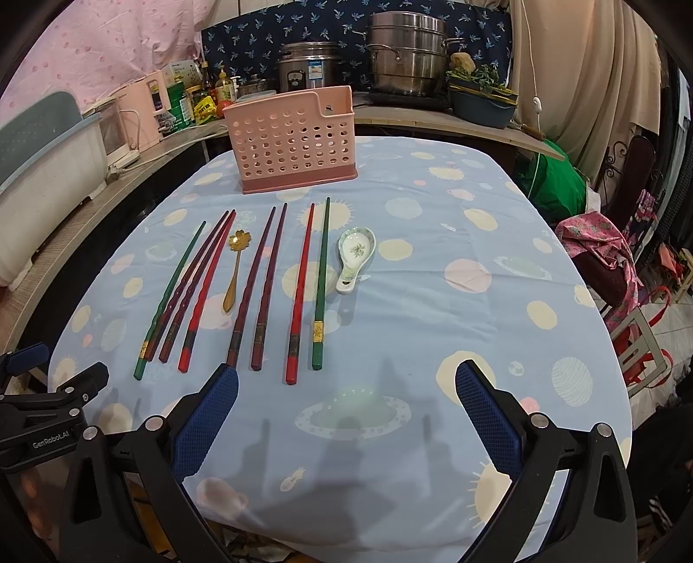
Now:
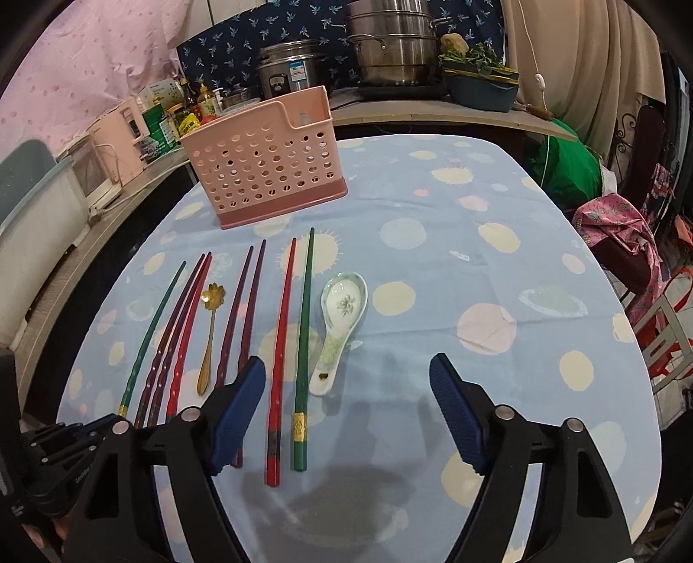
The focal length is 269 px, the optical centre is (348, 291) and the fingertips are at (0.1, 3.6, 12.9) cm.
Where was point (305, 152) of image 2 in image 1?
[328, 137]
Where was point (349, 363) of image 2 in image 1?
[359, 289]
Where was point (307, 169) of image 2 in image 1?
[328, 152]
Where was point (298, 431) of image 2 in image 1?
[317, 334]
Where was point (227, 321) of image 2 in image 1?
[253, 259]
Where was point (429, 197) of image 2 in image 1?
[426, 186]
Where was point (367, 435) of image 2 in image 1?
[375, 340]
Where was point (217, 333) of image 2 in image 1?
[242, 268]
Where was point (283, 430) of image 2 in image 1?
[302, 337]
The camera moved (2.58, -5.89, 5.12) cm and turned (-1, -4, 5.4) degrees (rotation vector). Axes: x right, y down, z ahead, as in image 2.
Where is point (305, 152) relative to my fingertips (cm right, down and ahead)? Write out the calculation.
In image 1: (328, 137)
Lens distortion: large, but it mostly cancels out here
With the camera's turn undone = (328, 137) rotated by (1, 4, -5.4) degrees = (332, 133)
Shift in x = 332 - 305 = 27 px
Pixels from centre = 332 - 348 = -16 px
Depth = (focal length · move right - pixels from centre · move ahead) / shift = (269 · 2.58 - (-16) · 5.12) / 27 = (694.02 - (-81.92)) / 27 = 775.94 / 27 = 28.7 cm
Right of the camera ≈ -5.1 cm
Down from the camera ≈ -16.5 cm
Offset = (right, down, depth) - fingertips = (-5.1, -16.5, 28.7) - (0.1, 3.6, 12.9) = (-5.2, -20.1, 15.8) cm
Would the fingertips close on that exact spot? no
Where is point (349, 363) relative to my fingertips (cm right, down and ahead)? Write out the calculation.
In image 1: (359, 289)
Lens distortion: small
With the camera's turn undone = (359, 289) rotated by (1, 4, -5.4) degrees = (377, 282)
Shift in y = 282 - 363 = -81 px
Pixels from centre = 282 - 291 = -9 px
Depth = (focal length · move down - pixels from centre · move ahead) / shift = (269 · (-5.89) - (-9) · 5.12) / (-81) = (-1584.41 - (-46.08)) / (-81) = -1538.33 / (-81) = 19.0 cm
Right of the camera = (x - centre x) · depth / focal length = (349 - 348) · 19.0 / 269 = 0.1 cm
Down from the camera = (y - centre y) · depth / focal length = (363 - 291) · 19.0 / 269 = 5.1 cm
Offset = (right, down, depth) - fingertips = (0.1, 5.1, 19.0) - (0.1, 3.6, 12.9) = (0.0, 1.5, 6.1) cm
Would the fingertips close on that exact spot? no
